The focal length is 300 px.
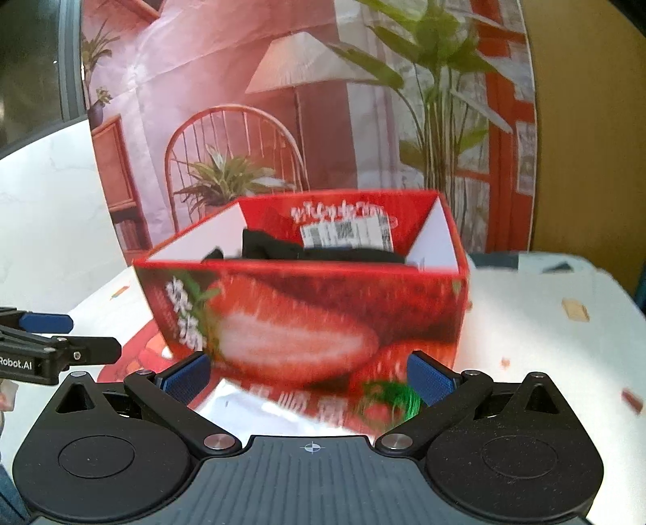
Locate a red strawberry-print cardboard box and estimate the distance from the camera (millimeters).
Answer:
(307,311), 226 millimeters

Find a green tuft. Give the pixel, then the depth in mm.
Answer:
(398, 398), 241 mm

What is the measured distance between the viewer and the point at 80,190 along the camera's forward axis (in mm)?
947

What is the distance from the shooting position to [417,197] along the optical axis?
38.5cm

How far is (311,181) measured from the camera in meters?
0.68

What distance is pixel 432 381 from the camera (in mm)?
100

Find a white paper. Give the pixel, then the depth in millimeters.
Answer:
[263, 408], 256 millimeters

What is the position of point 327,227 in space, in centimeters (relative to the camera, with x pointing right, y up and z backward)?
(2.3, 8.2, -45.1)

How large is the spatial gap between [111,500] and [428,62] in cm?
69.5

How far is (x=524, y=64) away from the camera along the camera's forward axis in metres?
0.38

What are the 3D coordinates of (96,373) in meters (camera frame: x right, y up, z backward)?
(-0.289, -0.122, -0.319)

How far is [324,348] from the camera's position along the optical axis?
24.1cm

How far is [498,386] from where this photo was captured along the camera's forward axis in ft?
0.26

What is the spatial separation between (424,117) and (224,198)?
535 millimetres

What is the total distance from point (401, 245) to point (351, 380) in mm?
243

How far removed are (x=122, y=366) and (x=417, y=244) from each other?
1.431ft

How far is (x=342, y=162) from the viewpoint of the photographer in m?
0.63

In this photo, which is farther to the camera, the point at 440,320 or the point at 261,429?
the point at 261,429

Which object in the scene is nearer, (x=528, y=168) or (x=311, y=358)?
(x=311, y=358)

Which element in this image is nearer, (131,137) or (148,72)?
(148,72)
